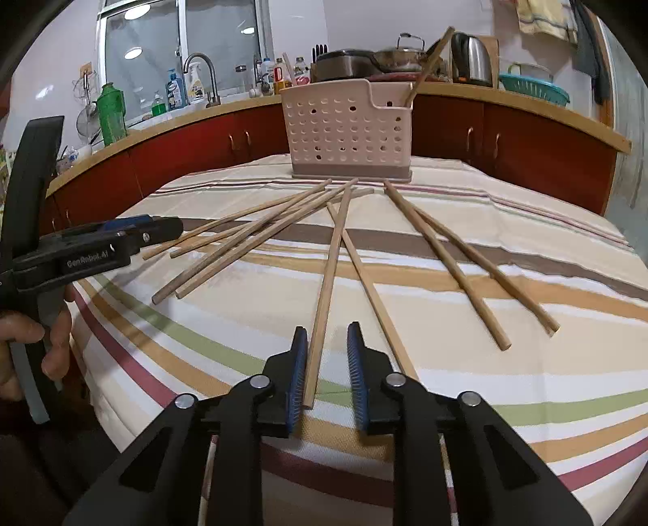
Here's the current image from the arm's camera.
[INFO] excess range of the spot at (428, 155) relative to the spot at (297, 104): 353 millimeters.
